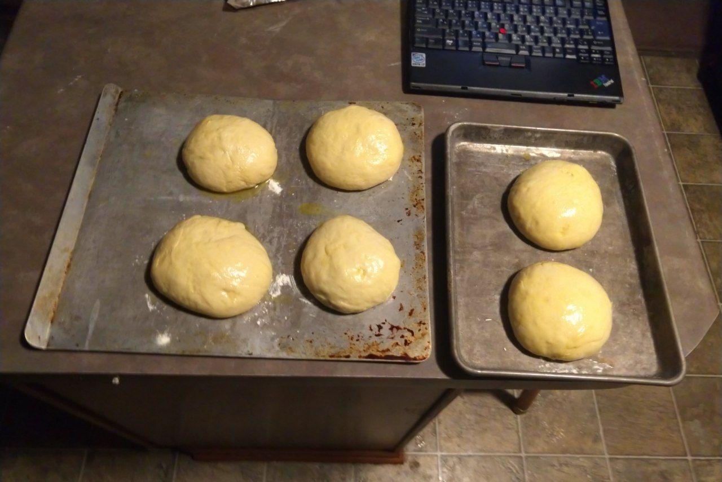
depth from camera for the metal baking sheet at (273,212)
I need it in cm. -> 66 cm.
Width of the metal baking sheet at (273,212) greater than 41 cm? True or false? -> False.
Length of the metal baking sheet at (273,212)? I need it in cm. -> 42 cm.
How wide is the round bun dough at (211,266) from the gripper's point of view? I need it in cm. -> 13 cm.
If I drew a straight line from the round bun dough at (211,266) to the metal baking sheet at (273,212), how long would it be? I need it in cm. -> 10 cm.
